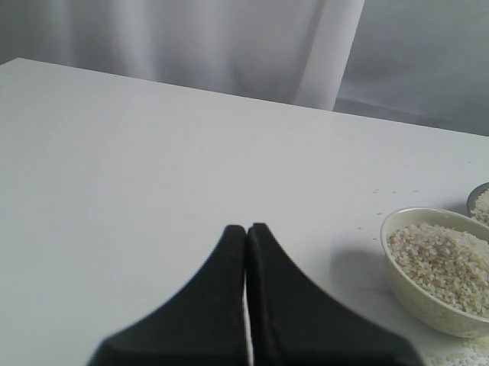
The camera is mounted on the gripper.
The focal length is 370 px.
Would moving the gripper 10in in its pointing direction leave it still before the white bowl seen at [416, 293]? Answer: No
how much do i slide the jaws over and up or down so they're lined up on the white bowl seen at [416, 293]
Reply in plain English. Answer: 5.0in to the right and 4.6in down in the end effector's frame.
